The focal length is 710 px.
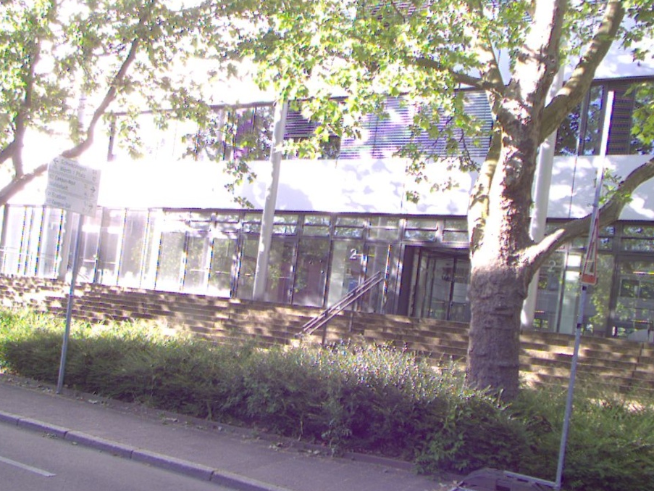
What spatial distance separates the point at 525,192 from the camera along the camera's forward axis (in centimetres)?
894

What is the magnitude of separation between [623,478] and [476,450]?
152 centimetres

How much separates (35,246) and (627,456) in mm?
29673

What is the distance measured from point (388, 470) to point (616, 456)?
2.42 meters

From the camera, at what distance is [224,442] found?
8.86 m

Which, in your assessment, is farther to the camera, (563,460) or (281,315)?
(281,315)

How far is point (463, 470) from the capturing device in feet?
26.2

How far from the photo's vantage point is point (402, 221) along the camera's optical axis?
23.2 metres

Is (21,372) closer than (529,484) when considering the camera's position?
No

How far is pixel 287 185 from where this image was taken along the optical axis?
25011 millimetres

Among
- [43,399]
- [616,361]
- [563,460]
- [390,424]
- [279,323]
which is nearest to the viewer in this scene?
[563,460]

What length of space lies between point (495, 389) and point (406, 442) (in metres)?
1.22

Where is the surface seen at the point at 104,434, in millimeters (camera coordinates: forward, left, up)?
(8444, 2738, -2223)

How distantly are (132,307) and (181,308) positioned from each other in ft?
6.20

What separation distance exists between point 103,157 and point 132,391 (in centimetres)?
2094

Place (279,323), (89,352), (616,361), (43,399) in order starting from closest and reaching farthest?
(43,399)
(89,352)
(616,361)
(279,323)

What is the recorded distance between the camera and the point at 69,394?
431 inches

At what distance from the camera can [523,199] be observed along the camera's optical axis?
29.4 ft

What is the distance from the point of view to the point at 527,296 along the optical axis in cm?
894

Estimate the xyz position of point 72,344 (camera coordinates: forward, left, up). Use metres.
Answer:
(11.82, 4.34, -1.61)

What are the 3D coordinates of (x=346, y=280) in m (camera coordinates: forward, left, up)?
(24.77, -0.64, -1.17)

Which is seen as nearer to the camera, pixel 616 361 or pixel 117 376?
pixel 117 376

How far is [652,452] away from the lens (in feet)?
25.1
